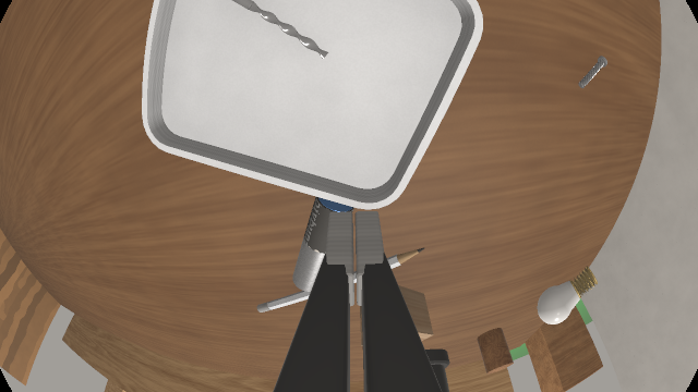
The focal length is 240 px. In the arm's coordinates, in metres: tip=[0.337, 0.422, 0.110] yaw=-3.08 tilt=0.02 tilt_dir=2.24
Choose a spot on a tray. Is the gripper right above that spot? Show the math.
Tray: pixel (305, 100)
Going straight down, the gripper lands at: (352, 193)
Error right in the image ≈ -0.017 m
Error up in the image ≈ 0.048 m
Image right, in the arm's axes = (cos(yaw), sin(yaw)) = (cos(-3.08), sin(-3.08)) = (-0.998, -0.062)
Image up, in the arm's axes = (-sin(yaw), cos(yaw)) = (0.062, -0.998)
Move = error right * image right + error up * image up = -0.017 * (-0.998, -0.062) + 0.048 * (0.062, -0.998) = (0.020, -0.047) m
Target = tip + move = (0.337, 0.422) + (0.020, -0.047) = (0.357, 0.375) m
Length of the move = sqrt(0.020^2 + (-0.047)^2) = 0.051 m
Lined up (within 0.02 m)? 0.051 >= 0.02, so no
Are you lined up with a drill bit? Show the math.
Drill bit: pixel (282, 26)
Going straight down, the gripper lands at: (352, 193)
Error right in the image ≈ -0.022 m
Error up in the image ≈ 0.078 m
Image right, in the arm's axes = (cos(yaw), sin(yaw)) = (cos(-3.08), sin(-3.08)) = (-0.998, -0.062)
Image up, in the arm's axes = (-sin(yaw), cos(yaw)) = (0.062, -0.998)
Move = error right * image right + error up * image up = -0.022 * (-0.998, -0.062) + 0.078 * (0.062, -0.998) = (0.027, -0.076) m
Target = tip + move = (0.337, 0.422) + (0.027, -0.076) = (0.364, 0.346) m
Length of the move = sqrt(0.027^2 + (-0.076)^2) = 0.081 m
Lined up (within 0.02 m)? 0.081 >= 0.02, so no
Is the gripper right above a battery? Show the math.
Battery: pixel (315, 242)
Going straight down, the gripper lands at: (352, 193)
Error right in the image ≈ -0.018 m
Error up in the image ≈ -0.015 m
Image right, in the arm's axes = (cos(yaw), sin(yaw)) = (cos(-3.08), sin(-3.08)) = (-0.998, -0.062)
Image up, in the arm's axes = (-sin(yaw), cos(yaw)) = (0.062, -0.998)
Move = error right * image right + error up * image up = -0.018 * (-0.998, -0.062) + (-0.015) * (0.062, -0.998) = (0.017, 0.016) m
Target = tip + move = (0.337, 0.422) + (0.017, 0.016) = (0.354, 0.438) m
Length of the move = sqrt(0.017^2 + 0.016^2) = 0.023 m
Lined up (within 0.02 m)? 0.023 >= 0.02, so no
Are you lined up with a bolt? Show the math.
Bolt: pixel (593, 72)
Going straight down, the gripper lands at: (352, 193)
Error right in the image ≈ 0.132 m
Error up in the image ≈ 0.077 m
Image right, in the arm's axes = (cos(yaw), sin(yaw)) = (cos(-3.08), sin(-3.08)) = (-0.998, -0.062)
Image up, in the arm's axes = (-sin(yaw), cos(yaw)) = (0.062, -0.998)
Move = error right * image right + error up * image up = 0.132 * (-0.998, -0.062) + 0.077 * (0.062, -0.998) = (-0.127, -0.085) m
Target = tip + move = (0.337, 0.422) + (-0.127, -0.085) = (0.210, 0.337) m
Length of the move = sqrt((-0.127)^2 + (-0.085)^2) = 0.153 m
Lined up (within 0.02 m)? 0.153 >= 0.02, so no
